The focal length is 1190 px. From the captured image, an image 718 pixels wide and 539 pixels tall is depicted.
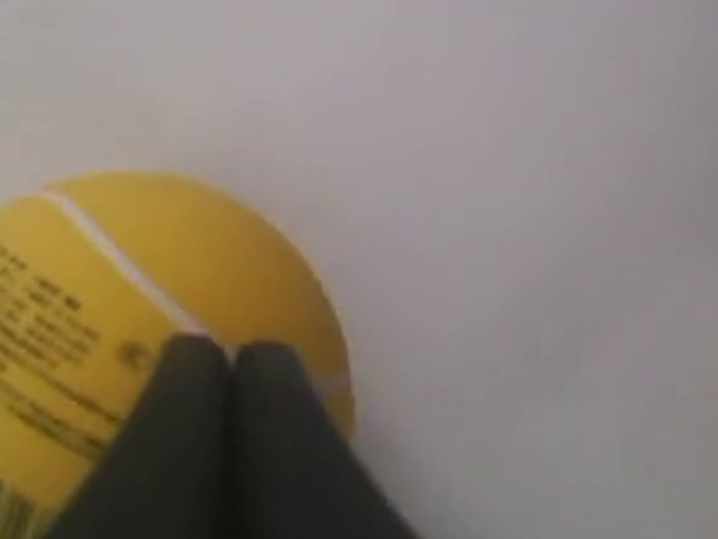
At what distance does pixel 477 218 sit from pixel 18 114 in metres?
0.073

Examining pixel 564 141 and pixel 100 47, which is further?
pixel 564 141

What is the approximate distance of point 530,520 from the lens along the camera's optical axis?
19.8cm

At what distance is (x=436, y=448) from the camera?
0.193 metres

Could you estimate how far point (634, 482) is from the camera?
0.662 feet

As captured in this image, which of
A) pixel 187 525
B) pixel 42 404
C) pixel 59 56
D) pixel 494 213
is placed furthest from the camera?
pixel 494 213

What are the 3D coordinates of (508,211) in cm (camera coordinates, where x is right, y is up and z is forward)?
(2.3, 0.9, 19.2)

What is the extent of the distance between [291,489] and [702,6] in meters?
0.135

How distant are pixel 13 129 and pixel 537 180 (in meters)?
0.082

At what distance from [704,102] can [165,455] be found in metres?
0.133

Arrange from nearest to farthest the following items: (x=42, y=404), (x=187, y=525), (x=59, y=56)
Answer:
(x=187, y=525) → (x=42, y=404) → (x=59, y=56)

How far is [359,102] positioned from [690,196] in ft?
0.185

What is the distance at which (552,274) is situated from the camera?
7.66 inches

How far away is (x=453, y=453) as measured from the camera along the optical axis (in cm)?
19.4

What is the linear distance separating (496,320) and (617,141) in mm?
35

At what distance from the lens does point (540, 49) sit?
0.624 ft

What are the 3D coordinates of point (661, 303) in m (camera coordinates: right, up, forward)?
(0.048, -0.005, 0.200)

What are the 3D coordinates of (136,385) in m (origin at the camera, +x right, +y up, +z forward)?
(-0.023, -0.012, 0.126)

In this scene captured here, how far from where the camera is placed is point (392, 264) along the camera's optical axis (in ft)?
0.616

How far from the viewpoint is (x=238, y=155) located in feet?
0.590

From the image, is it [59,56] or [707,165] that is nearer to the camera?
[59,56]

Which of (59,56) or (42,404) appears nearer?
(42,404)

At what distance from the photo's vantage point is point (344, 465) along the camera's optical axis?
95mm
